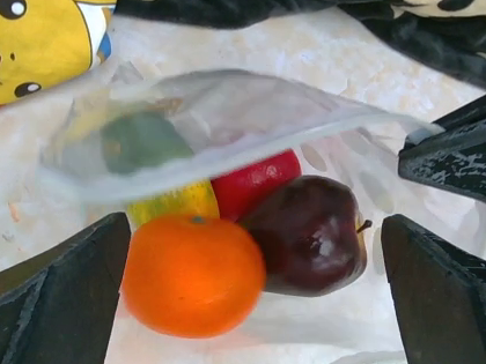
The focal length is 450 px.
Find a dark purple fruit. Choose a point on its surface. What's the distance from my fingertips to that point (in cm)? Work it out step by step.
Where the fingertips would meet: at (256, 226), depth ≈ 14.9 cm
Dark purple fruit: at (306, 230), depth ≈ 24.5 cm
Ahead = object depth - fingertip depth = 24.5 - 14.9 = 9.6 cm
Right of the fingertips ≈ 2.7 cm
Down from the fingertips ≈ 1.5 cm
Straight-line distance = √(ahead² + right² + down²) = √(9.6² + 2.7² + 1.5²) = 10.1 cm
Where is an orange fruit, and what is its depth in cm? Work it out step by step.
Pixel: (194, 270)
Edge pixels: (188, 336), (200, 218)
Apparent size = √((200 - 188)² + (336 - 218)²) = 119 px
Real size ≈ 5.9 cm
Distance = focal length · real size / apparent size = 450 · 5.9 / 119 = 22.3 cm
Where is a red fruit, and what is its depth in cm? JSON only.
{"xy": [241, 190], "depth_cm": 29.4}
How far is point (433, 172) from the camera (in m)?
0.15
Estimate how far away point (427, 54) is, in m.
0.51
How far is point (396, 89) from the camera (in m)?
0.49
